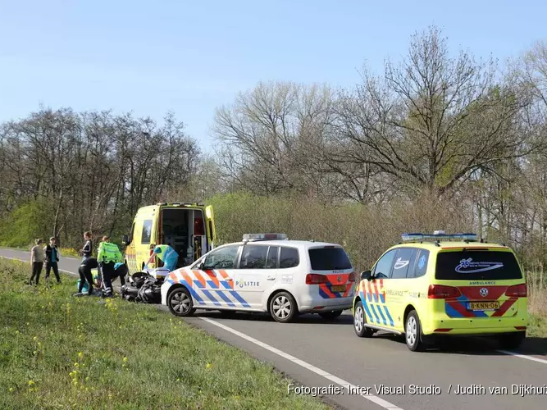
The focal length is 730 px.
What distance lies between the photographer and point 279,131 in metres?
54.1

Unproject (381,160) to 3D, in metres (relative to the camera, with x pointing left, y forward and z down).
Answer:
(-5.09, 34.21, -2.10)

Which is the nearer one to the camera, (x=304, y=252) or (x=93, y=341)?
(x=93, y=341)

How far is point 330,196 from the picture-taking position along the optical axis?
35.0 meters

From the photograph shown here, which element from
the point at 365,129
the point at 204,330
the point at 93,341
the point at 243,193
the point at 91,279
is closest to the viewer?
the point at 93,341

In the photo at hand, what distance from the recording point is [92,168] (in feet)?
209

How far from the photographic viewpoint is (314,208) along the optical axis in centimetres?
2940

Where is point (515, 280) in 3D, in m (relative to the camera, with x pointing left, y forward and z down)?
(-3.62, 10.89, 1.12)

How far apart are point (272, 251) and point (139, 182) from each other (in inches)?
1958

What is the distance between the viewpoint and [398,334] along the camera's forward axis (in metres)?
12.2

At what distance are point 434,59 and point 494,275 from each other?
22.4m

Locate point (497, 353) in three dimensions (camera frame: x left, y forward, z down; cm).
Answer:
(-330, 1073, 219)

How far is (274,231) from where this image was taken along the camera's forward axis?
32188 millimetres

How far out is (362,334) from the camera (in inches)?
503

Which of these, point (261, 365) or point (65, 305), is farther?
point (65, 305)

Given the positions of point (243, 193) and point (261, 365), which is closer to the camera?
point (261, 365)

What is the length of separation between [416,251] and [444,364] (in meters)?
2.14

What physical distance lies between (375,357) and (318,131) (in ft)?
94.2

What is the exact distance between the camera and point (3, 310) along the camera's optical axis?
44.8ft

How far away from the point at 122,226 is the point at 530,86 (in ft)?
130

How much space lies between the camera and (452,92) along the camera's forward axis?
32063 mm

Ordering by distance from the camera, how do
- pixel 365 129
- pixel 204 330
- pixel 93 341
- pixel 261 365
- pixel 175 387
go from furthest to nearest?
pixel 365 129
pixel 204 330
pixel 93 341
pixel 261 365
pixel 175 387

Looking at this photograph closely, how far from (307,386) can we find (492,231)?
19.4 metres
